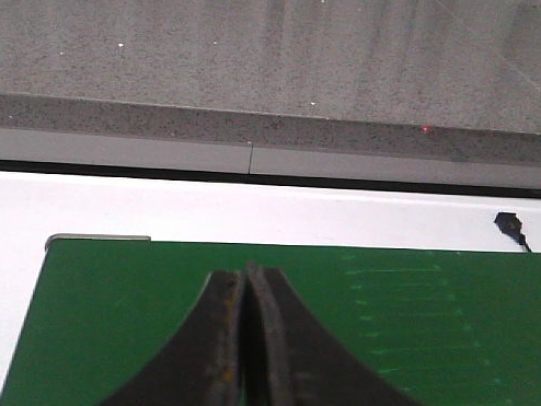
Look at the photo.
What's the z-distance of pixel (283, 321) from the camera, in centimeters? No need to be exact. 9 centimeters
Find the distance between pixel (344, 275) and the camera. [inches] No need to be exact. 17 inches
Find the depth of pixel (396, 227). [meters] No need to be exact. 0.60 meters
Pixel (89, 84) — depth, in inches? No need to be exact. 22 inches
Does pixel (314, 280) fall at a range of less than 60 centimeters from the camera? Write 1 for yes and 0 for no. 1
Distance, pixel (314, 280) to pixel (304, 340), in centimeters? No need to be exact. 33 centimeters
